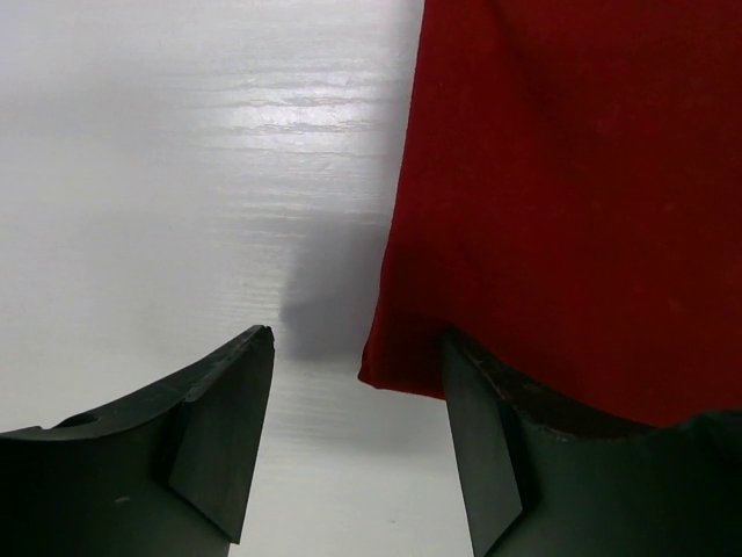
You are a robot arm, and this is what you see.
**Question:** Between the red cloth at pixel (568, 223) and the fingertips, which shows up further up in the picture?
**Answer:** The red cloth at pixel (568, 223).

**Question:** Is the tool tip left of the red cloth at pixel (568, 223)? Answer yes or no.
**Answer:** Yes.

